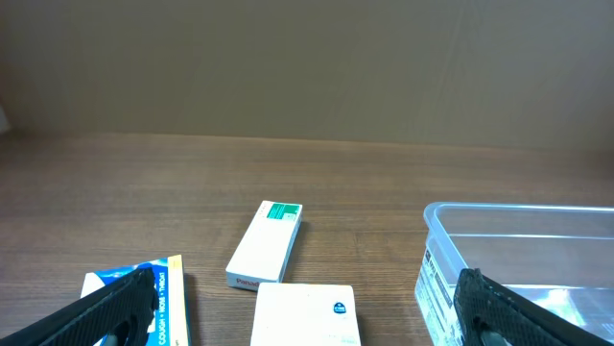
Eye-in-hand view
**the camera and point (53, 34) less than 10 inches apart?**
no

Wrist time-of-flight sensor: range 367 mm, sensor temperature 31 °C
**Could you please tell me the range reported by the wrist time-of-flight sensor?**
367 mm

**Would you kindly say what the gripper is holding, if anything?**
Nothing

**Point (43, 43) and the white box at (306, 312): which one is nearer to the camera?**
the white box at (306, 312)

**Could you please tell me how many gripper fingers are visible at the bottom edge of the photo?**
There are two gripper fingers visible.

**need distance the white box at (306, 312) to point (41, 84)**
about 25.1 inches

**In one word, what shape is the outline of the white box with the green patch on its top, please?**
Rectangular

